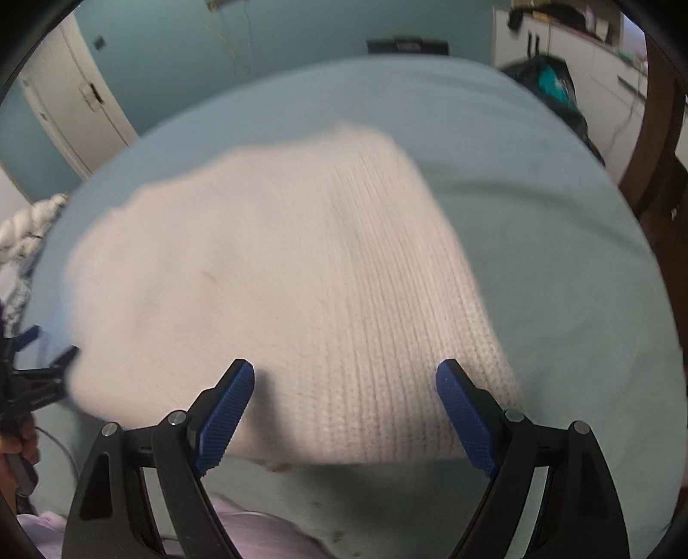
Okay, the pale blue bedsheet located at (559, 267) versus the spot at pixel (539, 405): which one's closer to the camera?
The spot at pixel (539, 405)
